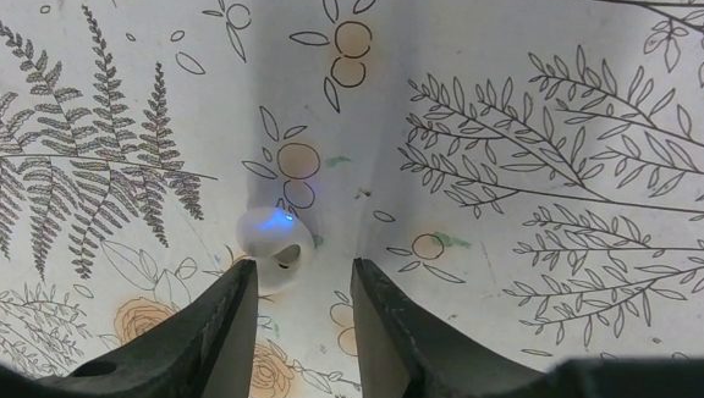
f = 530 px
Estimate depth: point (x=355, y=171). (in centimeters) 14.5
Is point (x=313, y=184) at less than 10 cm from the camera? No.
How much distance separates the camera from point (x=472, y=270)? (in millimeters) 147
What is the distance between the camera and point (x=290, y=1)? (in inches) 5.2
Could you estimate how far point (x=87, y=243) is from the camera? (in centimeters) 18.5
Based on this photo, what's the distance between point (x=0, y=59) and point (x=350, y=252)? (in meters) 0.131
